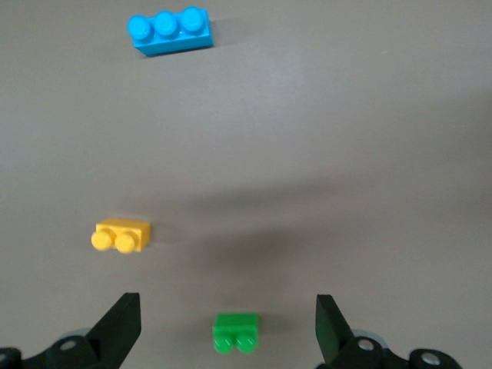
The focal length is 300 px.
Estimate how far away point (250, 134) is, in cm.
41.3
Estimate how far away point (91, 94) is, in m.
0.41
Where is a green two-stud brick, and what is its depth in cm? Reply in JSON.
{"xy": [234, 330], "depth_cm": 42.7}
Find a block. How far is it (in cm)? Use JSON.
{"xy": [166, 32], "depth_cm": 35.1}
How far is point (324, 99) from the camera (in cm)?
40.3
